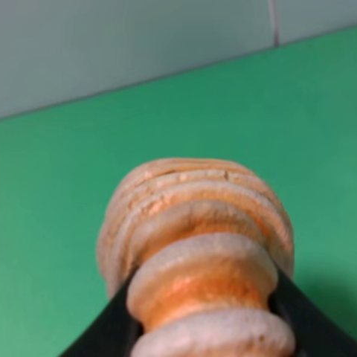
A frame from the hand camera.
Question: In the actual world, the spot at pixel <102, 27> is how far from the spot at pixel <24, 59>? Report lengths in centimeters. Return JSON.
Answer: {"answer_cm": 8.5}

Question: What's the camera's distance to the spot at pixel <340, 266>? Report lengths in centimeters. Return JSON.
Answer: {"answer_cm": 23.0}

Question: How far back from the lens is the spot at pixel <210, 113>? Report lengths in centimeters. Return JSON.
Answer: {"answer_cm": 35.0}

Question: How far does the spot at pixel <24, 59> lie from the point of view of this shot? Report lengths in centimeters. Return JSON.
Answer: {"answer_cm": 44.0}

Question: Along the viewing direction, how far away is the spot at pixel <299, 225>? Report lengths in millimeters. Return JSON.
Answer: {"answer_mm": 255}

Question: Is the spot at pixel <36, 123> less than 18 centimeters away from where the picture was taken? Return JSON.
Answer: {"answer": false}

